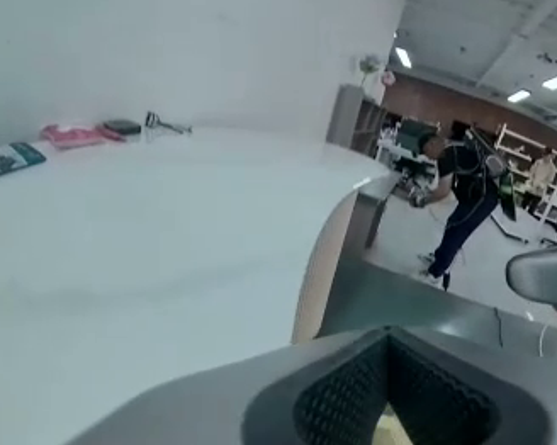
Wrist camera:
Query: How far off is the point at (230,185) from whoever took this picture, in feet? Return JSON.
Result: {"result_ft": 1.4}
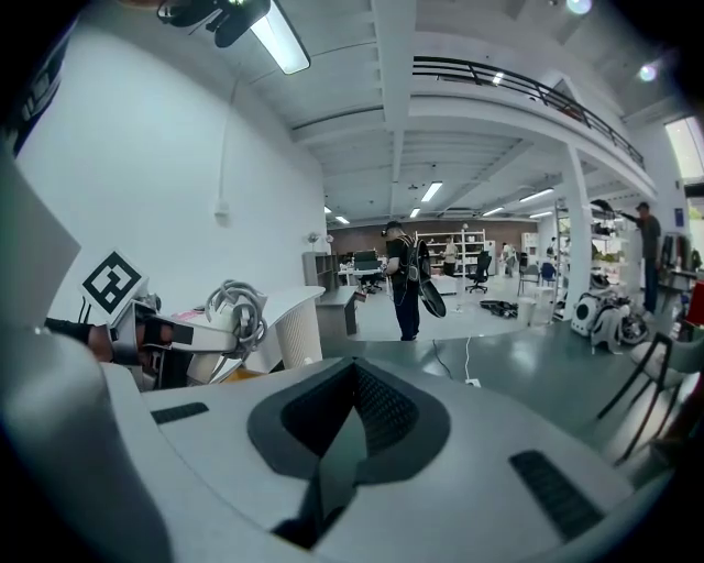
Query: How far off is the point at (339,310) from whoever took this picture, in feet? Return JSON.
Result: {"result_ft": 5.9}
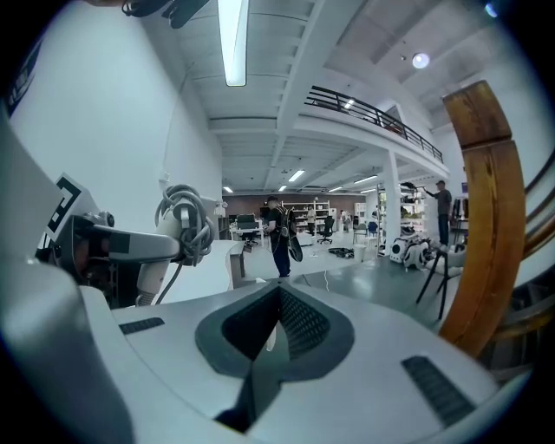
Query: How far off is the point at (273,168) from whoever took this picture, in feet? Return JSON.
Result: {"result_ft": 12.2}
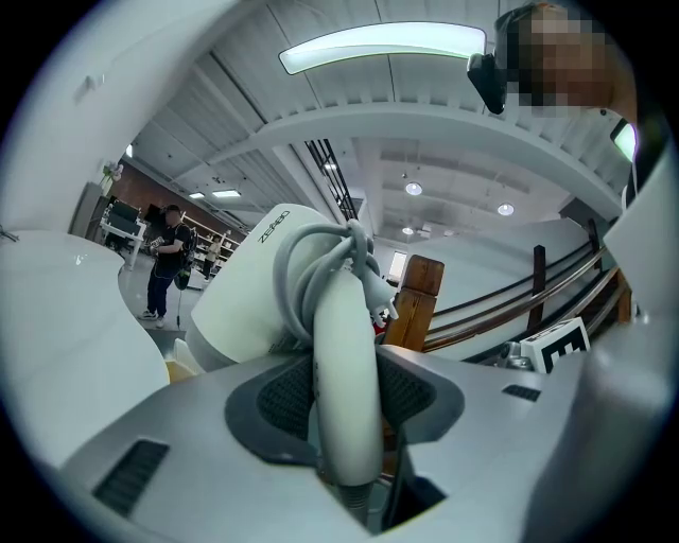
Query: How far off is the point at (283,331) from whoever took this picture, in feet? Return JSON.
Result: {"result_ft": 0.3}
